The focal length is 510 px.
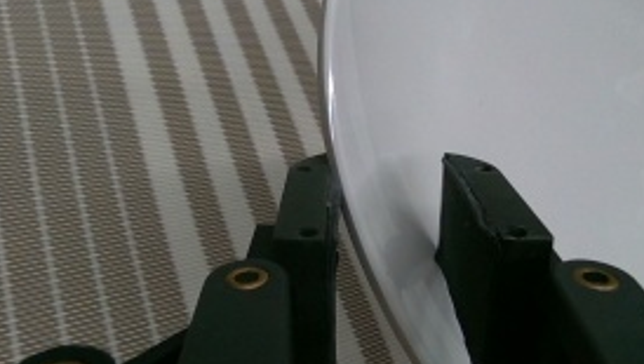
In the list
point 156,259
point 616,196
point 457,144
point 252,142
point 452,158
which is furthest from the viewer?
point 252,142

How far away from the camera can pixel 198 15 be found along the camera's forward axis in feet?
0.81

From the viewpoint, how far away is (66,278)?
0.17 metres

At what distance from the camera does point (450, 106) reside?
0.451 feet

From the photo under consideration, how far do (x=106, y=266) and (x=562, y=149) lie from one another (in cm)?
15.5

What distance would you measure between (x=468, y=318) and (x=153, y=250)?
0.431 feet

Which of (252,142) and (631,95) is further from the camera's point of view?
(252,142)

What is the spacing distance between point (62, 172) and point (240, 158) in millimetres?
67

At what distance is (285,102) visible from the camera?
24.1 cm

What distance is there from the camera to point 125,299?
174mm

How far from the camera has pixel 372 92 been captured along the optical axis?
0.12 m

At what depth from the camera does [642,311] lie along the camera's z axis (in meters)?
0.06

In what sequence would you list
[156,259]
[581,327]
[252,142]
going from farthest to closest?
1. [252,142]
2. [156,259]
3. [581,327]

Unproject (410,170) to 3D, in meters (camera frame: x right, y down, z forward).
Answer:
(0.020, -0.003, 0.115)

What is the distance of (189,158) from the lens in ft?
0.68

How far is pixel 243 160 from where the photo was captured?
0.711ft

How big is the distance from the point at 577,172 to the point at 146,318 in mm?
147

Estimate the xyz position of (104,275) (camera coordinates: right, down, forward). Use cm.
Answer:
(-7.3, 3.1, 17.5)

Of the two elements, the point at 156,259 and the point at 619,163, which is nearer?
the point at 619,163

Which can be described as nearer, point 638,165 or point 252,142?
point 638,165

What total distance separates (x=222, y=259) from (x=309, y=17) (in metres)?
0.15

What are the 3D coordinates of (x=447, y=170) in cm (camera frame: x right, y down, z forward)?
(2.4, -0.2, 9.6)

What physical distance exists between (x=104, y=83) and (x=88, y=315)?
9.4 centimetres
